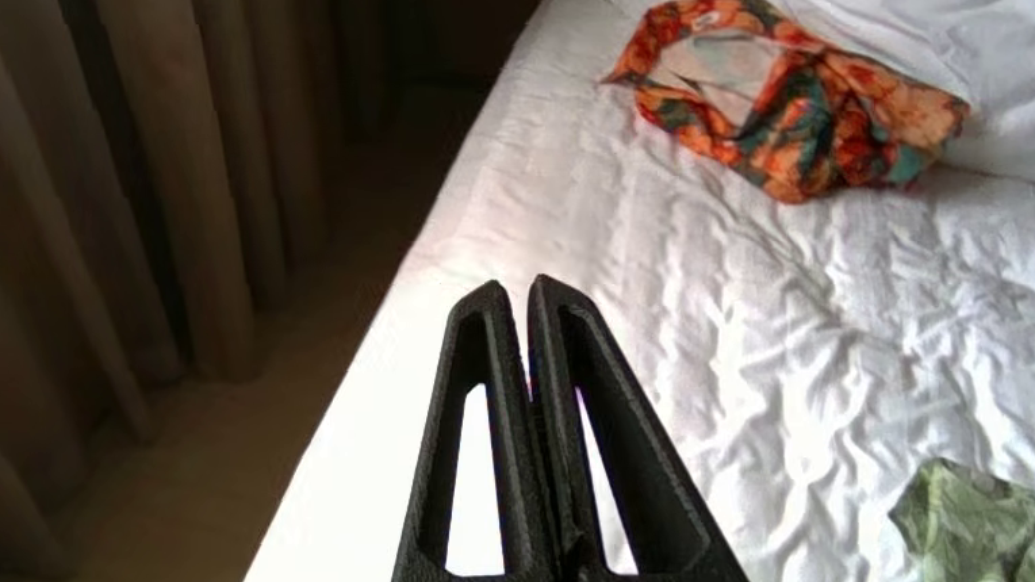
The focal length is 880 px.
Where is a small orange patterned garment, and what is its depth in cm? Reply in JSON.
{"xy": [786, 106], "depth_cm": 107.1}
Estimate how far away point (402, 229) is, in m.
2.04
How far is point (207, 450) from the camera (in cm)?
157.8
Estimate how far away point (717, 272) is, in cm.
97.6
